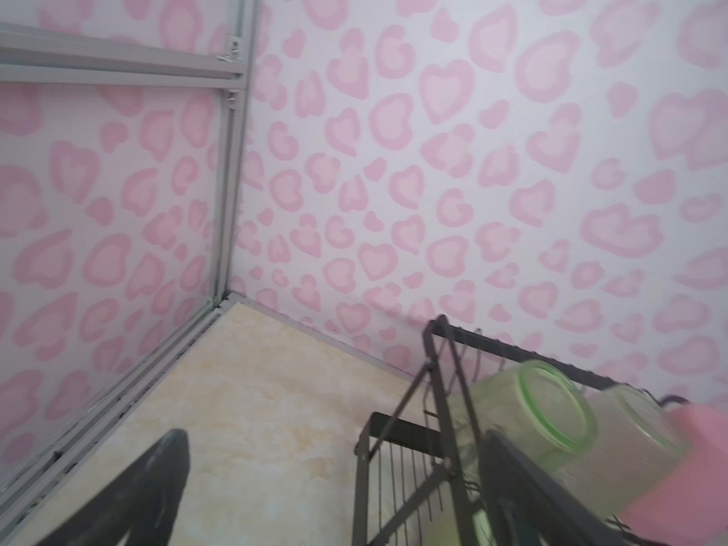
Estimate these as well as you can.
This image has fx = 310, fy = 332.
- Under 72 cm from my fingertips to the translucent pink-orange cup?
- Yes.
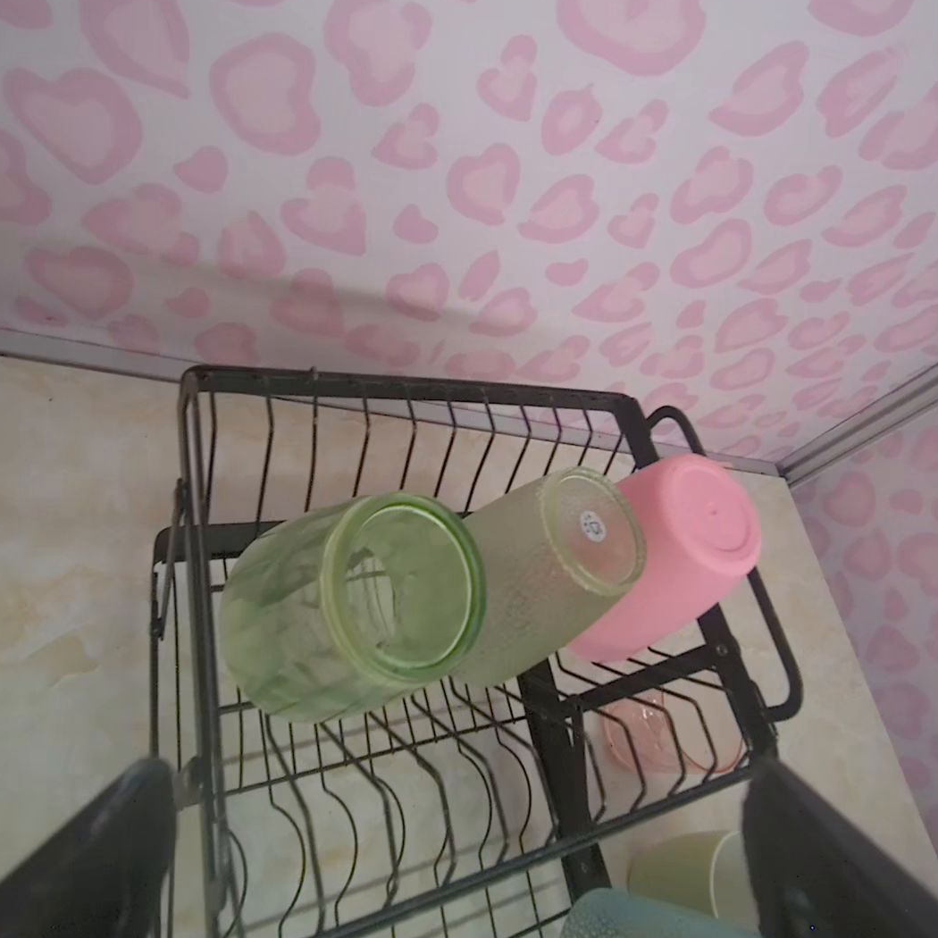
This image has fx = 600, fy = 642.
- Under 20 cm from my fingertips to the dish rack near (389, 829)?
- No.
